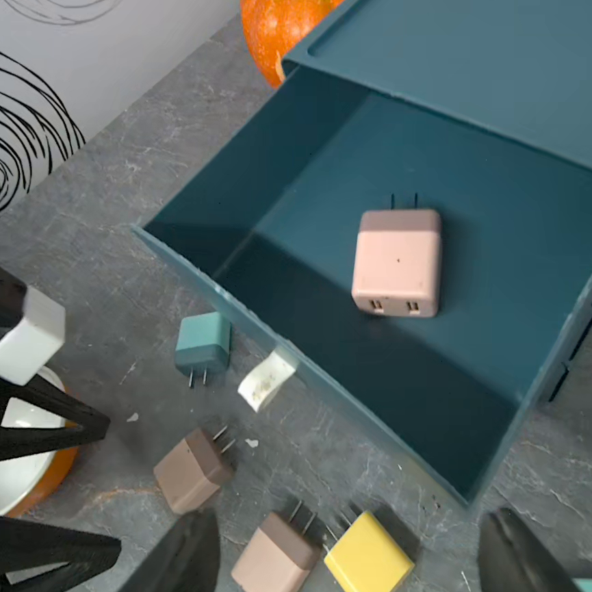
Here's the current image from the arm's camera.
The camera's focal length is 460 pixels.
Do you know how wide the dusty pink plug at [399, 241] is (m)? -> 0.041 m.
